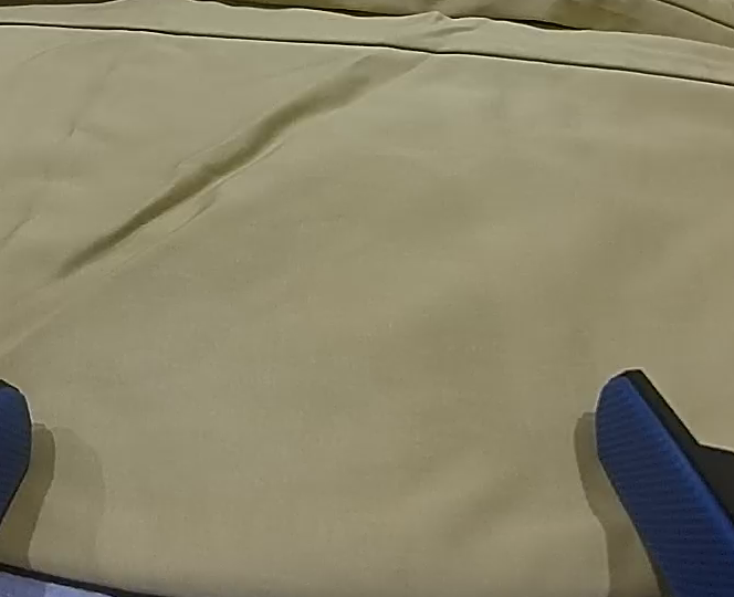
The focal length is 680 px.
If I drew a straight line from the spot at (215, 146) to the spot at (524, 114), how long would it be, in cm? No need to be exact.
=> Approx. 9 centimeters.
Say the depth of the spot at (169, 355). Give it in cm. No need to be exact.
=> Approx. 13 centimeters.
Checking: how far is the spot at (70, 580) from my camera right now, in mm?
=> Approx. 97 millimeters.
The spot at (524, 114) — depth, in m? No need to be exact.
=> Approx. 0.18 meters.
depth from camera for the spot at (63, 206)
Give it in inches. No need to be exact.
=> Approx. 6 inches.
